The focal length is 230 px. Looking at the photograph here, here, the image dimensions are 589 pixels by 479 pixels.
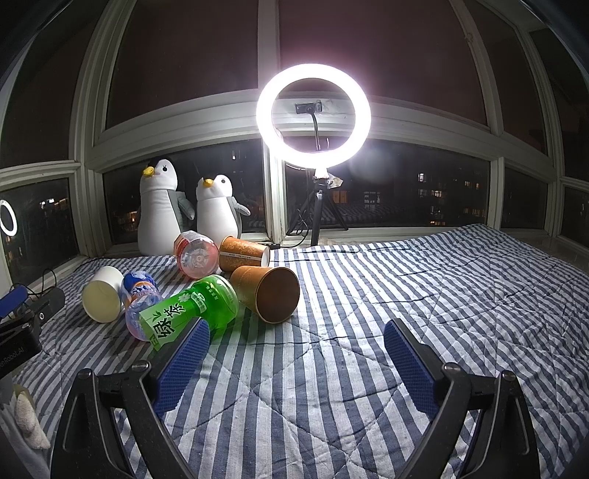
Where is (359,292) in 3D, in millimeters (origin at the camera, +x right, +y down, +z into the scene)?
(102, 58, 347)

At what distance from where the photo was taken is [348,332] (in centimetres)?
25.9

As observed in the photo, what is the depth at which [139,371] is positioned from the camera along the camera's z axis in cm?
6.2

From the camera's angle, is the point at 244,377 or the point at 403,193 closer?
the point at 244,377

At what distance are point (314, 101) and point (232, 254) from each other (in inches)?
17.70

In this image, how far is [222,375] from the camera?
0.20 m

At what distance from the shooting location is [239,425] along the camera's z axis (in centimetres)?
14.3

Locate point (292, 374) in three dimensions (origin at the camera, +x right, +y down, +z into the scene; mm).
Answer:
(-3, 116, 201)

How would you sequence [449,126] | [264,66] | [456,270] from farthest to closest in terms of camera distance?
[449,126] → [264,66] → [456,270]

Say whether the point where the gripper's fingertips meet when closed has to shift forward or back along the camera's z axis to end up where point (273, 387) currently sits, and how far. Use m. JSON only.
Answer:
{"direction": "forward", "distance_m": 0.057}

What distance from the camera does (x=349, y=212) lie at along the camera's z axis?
0.70 m

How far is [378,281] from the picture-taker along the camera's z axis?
375 millimetres

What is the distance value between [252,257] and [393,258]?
0.30 metres

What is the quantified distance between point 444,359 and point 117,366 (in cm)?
37.6

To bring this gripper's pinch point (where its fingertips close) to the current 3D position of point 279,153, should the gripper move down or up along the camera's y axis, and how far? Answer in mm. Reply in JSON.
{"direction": "up", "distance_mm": 285}

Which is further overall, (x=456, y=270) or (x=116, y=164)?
(x=116, y=164)

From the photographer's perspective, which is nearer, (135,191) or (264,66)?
(264,66)

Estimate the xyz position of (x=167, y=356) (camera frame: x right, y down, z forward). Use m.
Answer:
(-0.052, 0.041, 0.075)

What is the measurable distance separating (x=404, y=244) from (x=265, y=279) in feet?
1.29

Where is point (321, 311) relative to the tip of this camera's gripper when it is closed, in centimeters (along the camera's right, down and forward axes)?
(3.5, 4.1, 18.0)

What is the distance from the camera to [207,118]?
52.1 centimetres

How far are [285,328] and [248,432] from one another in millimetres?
149

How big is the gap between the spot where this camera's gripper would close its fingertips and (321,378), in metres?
0.11

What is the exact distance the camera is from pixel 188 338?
0.09m

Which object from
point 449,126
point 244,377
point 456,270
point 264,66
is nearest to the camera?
point 244,377

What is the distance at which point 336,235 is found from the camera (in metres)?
0.67
